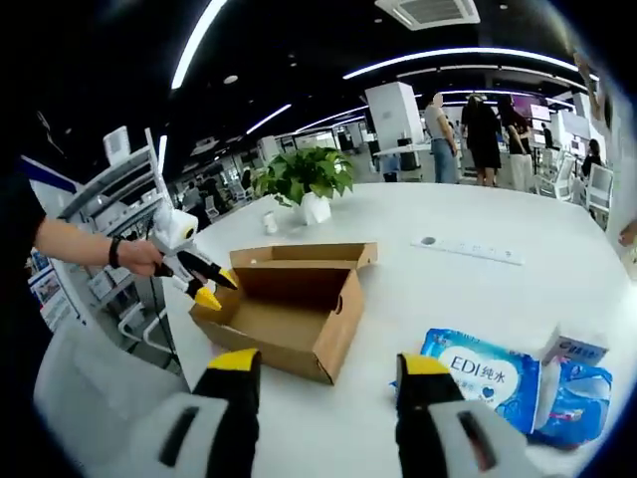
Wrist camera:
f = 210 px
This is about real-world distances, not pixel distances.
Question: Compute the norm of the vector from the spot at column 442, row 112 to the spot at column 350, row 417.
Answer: 286 centimeters

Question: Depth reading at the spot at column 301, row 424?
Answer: Approximately 20 centimeters.

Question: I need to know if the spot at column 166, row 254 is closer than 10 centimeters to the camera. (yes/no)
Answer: No

